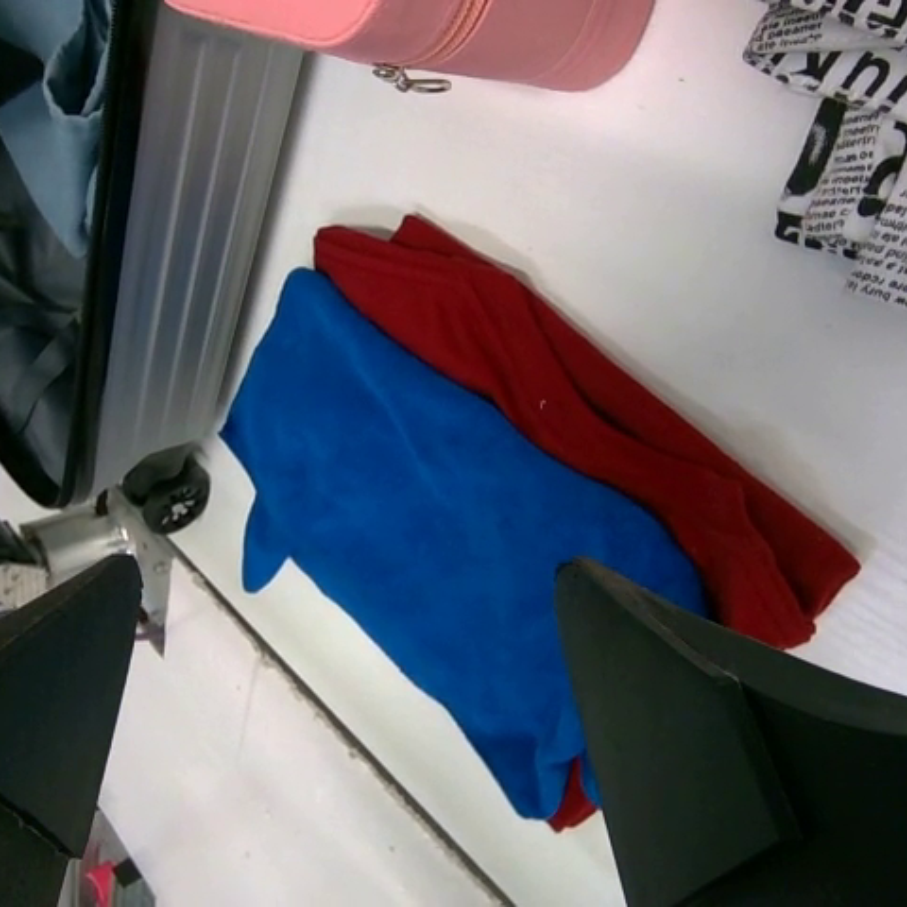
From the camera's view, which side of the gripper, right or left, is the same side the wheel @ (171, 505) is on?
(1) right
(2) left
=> 2
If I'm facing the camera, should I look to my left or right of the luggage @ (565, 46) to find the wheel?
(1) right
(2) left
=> 1
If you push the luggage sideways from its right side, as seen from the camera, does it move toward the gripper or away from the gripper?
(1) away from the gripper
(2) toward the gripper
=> 2
